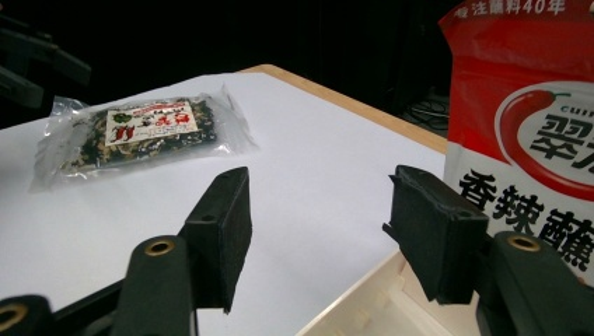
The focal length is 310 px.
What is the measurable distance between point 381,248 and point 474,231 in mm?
243

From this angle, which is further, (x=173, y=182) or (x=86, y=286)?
(x=173, y=182)

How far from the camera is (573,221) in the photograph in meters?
0.165

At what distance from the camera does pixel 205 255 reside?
6.9 cm

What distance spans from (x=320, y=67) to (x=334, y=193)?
4.715 ft

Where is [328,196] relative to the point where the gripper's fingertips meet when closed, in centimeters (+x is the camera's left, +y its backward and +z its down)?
(-2.8, -24.4, 2.7)

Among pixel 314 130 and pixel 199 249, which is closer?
pixel 199 249

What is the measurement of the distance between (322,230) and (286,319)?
99 millimetres

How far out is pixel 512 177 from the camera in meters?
0.193

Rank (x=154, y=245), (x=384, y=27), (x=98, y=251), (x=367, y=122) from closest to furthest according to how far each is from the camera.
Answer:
(x=154, y=245)
(x=98, y=251)
(x=367, y=122)
(x=384, y=27)

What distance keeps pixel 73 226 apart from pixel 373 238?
0.313 metres

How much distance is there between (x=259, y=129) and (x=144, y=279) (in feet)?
1.393

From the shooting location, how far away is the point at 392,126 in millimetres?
522

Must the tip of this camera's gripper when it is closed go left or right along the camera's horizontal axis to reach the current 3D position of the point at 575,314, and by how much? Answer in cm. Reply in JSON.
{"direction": "right", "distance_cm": 3.6}

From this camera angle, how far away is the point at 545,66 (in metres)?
0.153

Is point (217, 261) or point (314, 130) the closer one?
point (217, 261)

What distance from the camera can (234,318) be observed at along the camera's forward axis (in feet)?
0.800

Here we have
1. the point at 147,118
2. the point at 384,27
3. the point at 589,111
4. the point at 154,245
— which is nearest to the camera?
the point at 154,245

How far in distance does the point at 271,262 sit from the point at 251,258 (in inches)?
0.76

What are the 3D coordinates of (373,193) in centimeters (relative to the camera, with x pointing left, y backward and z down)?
(-9.1, -36.0, 3.1)

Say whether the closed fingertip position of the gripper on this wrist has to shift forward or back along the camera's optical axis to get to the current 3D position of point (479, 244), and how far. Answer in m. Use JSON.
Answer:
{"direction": "back", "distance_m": 0.042}

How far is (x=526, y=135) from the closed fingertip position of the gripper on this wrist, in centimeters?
14.4

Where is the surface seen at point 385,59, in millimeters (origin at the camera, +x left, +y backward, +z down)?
(-451, -1533, -549)

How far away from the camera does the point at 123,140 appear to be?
1.340 feet

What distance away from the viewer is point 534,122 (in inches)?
6.70

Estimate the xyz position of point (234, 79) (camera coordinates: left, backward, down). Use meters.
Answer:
(0.128, -0.628, -0.184)

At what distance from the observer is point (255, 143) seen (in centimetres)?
43.8
